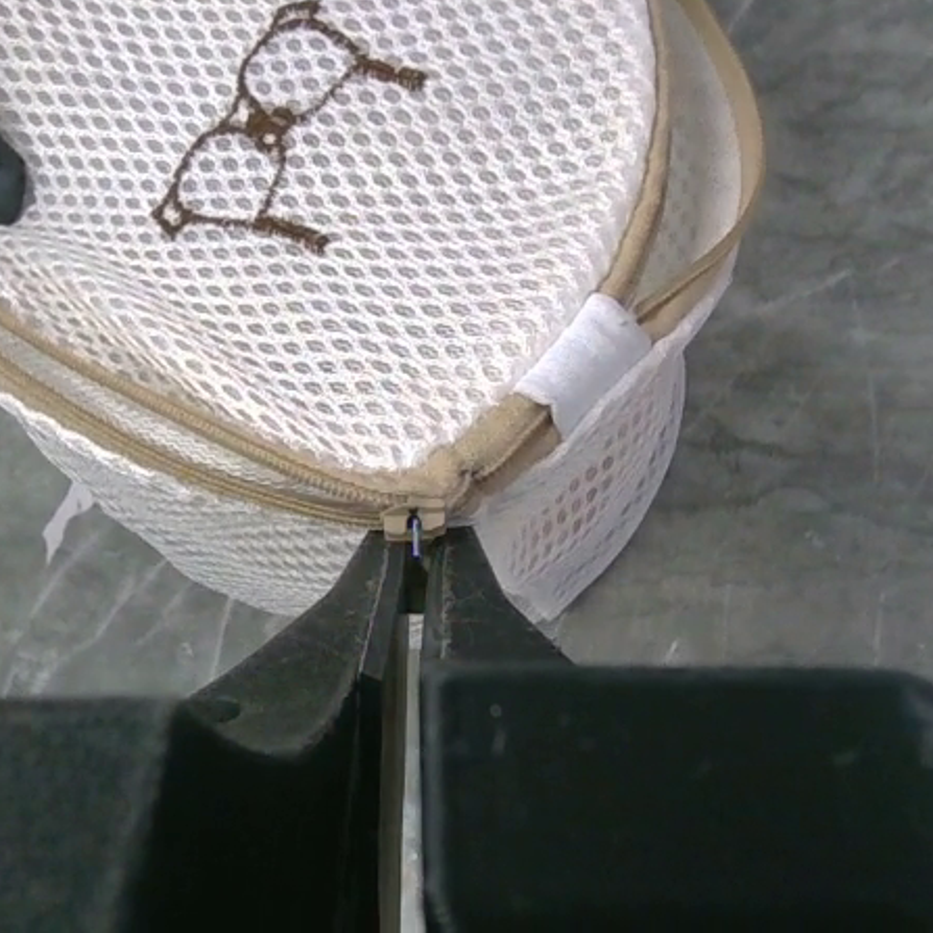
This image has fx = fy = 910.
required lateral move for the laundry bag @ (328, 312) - Left
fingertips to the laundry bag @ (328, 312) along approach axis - 36 millimetres
